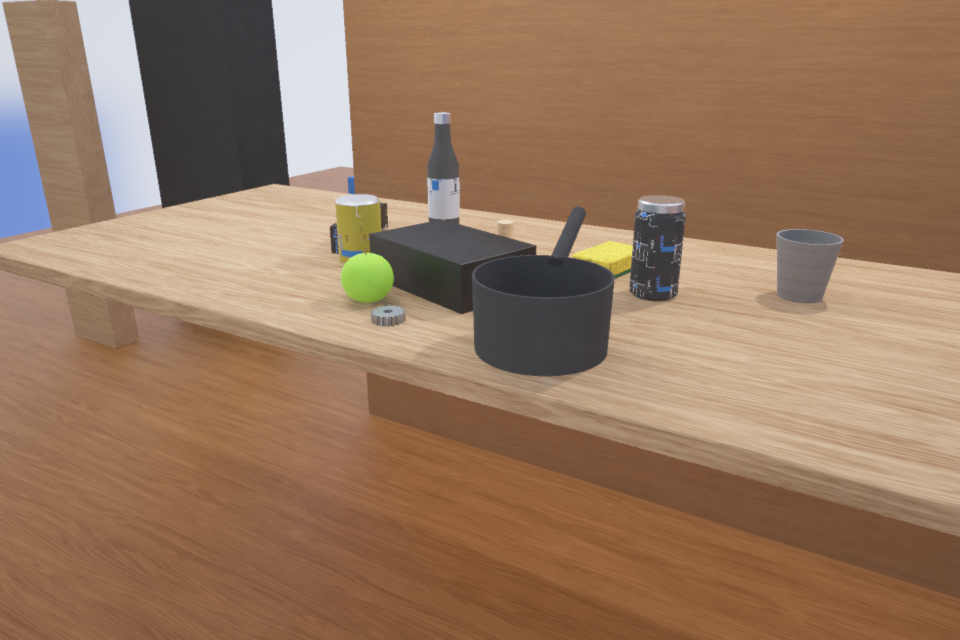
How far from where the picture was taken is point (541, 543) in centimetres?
185.4

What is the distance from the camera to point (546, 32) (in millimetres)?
1750

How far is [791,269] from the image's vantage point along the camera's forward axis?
1032 millimetres

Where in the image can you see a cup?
(805,263)

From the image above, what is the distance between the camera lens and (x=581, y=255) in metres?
1.164

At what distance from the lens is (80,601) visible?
5.456 feet

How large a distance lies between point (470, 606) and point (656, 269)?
3.263 feet

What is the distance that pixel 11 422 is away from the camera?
2442 millimetres

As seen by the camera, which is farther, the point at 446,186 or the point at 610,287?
the point at 446,186

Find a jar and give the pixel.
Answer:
(657,247)

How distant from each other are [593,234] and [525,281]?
0.510 meters

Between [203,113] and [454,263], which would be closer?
[454,263]

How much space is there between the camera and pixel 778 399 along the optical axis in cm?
76.5

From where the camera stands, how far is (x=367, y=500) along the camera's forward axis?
6.652ft

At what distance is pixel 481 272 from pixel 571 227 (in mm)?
184

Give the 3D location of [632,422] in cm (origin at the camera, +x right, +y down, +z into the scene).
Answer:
(15.3, 10.3, 72.3)

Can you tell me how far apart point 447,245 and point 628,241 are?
448 mm

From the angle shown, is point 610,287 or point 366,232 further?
point 366,232

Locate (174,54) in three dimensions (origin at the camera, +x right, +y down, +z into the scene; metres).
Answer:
(-1.202, -1.045, 2.829)
